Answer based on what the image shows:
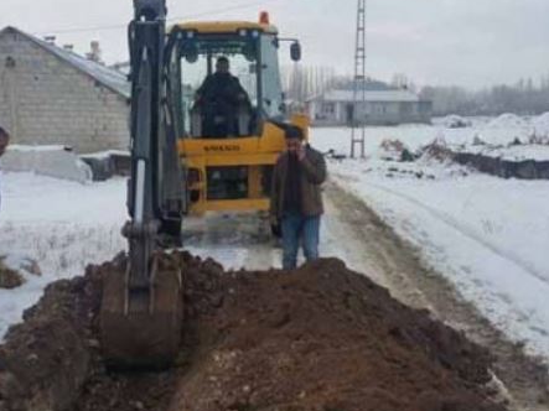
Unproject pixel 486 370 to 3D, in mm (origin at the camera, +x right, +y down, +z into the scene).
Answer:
(1599, 1249, 7218)

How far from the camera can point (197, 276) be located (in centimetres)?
856

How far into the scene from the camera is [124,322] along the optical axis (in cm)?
723

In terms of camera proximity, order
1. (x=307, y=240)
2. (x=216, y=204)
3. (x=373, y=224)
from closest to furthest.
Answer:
(x=307, y=240) < (x=216, y=204) < (x=373, y=224)

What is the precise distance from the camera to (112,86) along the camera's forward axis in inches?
1310

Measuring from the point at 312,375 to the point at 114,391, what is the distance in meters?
2.02

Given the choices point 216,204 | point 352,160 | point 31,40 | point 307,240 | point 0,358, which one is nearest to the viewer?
point 0,358

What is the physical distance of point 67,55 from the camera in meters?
34.0

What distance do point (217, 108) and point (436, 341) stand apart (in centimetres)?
827

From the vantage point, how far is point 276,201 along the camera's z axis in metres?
10.1

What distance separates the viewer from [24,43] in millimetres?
32602

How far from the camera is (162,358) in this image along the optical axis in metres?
7.33

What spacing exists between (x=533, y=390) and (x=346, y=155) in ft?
120

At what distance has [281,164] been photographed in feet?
32.8

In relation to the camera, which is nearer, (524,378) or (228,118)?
(524,378)

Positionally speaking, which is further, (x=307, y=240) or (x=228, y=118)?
(x=228, y=118)

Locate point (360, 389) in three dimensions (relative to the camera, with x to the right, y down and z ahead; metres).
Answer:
(0.48, 1.04, 5.37)

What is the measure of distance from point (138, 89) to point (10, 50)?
85.1 feet

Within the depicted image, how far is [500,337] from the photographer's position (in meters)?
8.49

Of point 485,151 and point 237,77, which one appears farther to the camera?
point 485,151

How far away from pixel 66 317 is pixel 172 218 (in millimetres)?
4762

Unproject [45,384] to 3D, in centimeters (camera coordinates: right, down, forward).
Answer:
(-155, 121, 642)

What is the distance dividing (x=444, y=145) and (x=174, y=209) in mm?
30772
